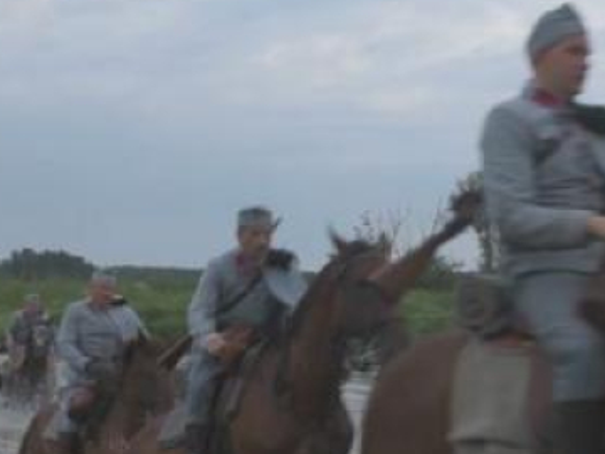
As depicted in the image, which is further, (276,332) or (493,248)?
(276,332)

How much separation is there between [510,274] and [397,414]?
104 centimetres

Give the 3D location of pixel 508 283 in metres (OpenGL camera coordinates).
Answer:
(0.89, -0.24, -6.22)

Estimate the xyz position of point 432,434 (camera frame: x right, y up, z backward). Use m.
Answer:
(0.59, -0.95, -6.56)

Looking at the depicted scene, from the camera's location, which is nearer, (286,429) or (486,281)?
(486,281)

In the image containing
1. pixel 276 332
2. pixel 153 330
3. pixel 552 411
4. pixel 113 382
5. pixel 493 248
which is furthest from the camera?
pixel 153 330

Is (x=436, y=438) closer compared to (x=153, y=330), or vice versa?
(x=436, y=438)

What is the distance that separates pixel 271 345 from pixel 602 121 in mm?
3399

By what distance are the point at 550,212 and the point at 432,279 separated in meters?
25.0

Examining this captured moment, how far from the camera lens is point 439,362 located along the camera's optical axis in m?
6.73

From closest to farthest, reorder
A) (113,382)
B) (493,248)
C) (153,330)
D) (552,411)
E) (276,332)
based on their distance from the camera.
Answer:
1. (552,411)
2. (493,248)
3. (276,332)
4. (113,382)
5. (153,330)

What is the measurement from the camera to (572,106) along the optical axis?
6143 millimetres

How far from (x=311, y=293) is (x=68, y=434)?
5.16m

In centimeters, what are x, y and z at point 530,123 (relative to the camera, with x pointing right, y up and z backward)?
(94, 43, -600)

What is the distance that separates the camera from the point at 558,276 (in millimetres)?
5907

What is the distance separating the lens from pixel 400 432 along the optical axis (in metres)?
6.74

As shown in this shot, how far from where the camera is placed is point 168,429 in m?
10.1

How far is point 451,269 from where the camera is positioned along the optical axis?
31.6 metres

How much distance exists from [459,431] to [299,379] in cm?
244

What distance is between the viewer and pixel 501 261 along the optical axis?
629 centimetres

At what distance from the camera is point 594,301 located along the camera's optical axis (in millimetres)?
5689

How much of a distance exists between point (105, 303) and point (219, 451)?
4.29 metres

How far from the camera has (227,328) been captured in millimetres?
9591
